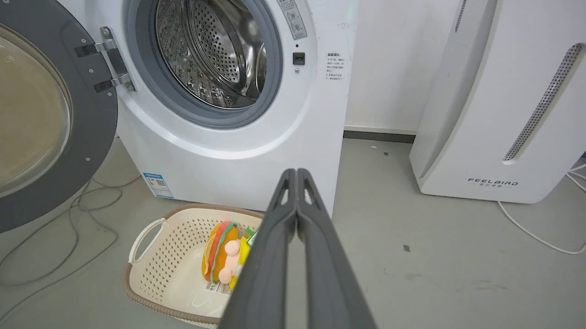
- sensor-to-spot at pixel [410, 230] distance: 666 millimetres.
- camera range to the spot at pixel [171, 69]: 581 millimetres.
- estimated depth of the spot at pixel [163, 108]: 555 millimetres.
- estimated depth of the spot at pixel [56, 167]: 438 millimetres.
- nearest pick (the spot at pixel [130, 190], the spot at pixel [448, 150]): The spot at pixel [448, 150].
- Euclidean distance the spot at pixel [171, 69] to the spot at pixel [448, 150]: 783 millimetres.
- the spot at pixel [463, 308] depth (from camera): 498 millimetres.
- dist the spot at pixel [130, 190] to the spot at pixel [410, 230]: 994 millimetres.
